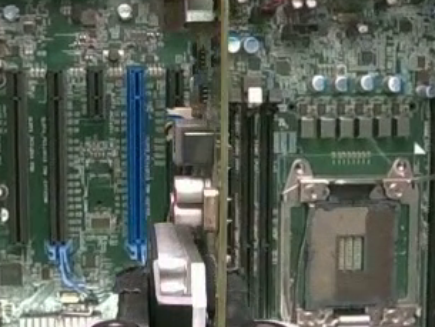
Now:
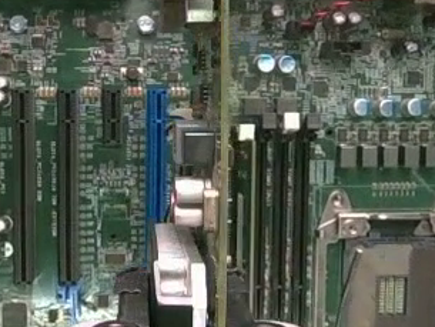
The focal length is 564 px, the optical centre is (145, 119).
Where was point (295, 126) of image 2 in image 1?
[259, 100]
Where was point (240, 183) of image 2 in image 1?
hidden
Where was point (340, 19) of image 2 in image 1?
[298, 4]
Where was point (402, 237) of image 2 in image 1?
[359, 201]
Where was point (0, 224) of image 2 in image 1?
out of view
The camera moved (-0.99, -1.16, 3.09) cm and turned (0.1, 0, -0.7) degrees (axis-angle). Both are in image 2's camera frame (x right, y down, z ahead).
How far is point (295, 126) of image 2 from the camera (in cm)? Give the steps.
Match in image 1: (259, 100)
Lens distortion: small
With the camera's turn undone = (259, 100) rotated by (-0.1, 0, 0.7) degrees = (259, 102)
Disparity in x = 259 - 295 = -36 px
Pixels from centre = 259 - 145 = 114 px
Depth = (focal length * move right - pixels from centre * move ahead) / disparity = (564 * (-0.99) - 114 * 3.09) / (-36) = (-558.36 - 352.26) / (-36) = -910.62 / (-36) = 25.3 cm
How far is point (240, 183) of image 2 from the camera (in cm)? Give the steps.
Match in image 1: hidden, so can't triangulate
Depth ~ 25.5 cm
